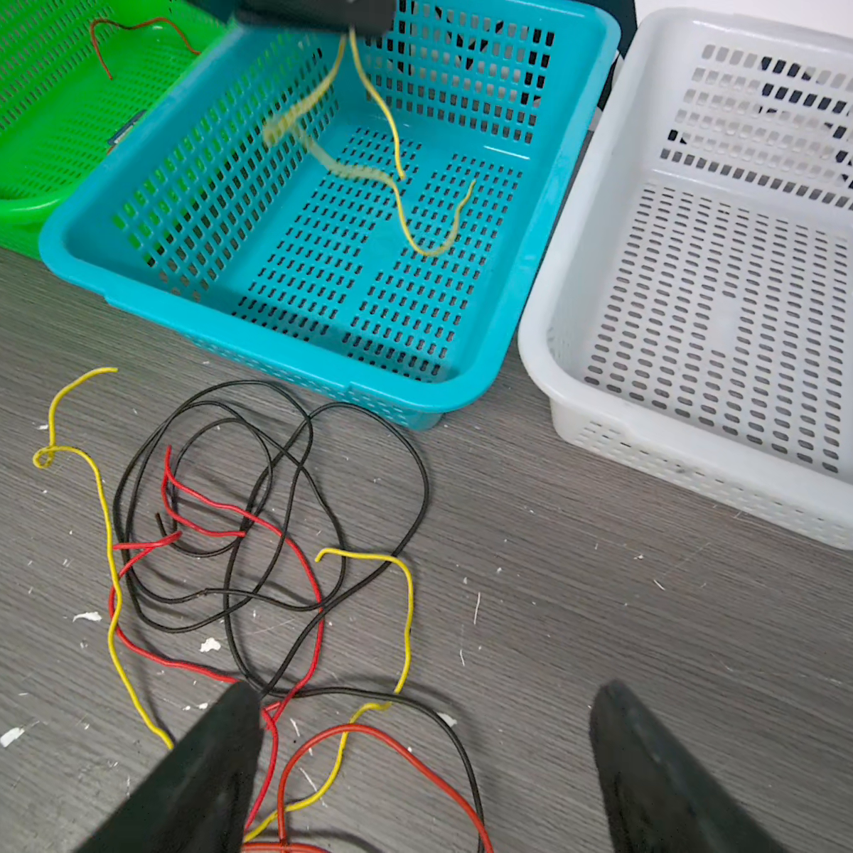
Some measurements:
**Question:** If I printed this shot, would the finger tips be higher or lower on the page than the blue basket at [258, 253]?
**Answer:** lower

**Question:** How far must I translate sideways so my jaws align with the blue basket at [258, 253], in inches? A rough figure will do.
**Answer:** left 6 in

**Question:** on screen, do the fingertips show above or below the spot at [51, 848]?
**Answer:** above

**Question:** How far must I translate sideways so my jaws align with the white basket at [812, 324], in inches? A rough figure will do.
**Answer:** right 11 in

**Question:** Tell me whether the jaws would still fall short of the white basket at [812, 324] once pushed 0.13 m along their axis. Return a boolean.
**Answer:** true

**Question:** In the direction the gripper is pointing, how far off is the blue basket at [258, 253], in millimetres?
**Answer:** approximately 338 mm

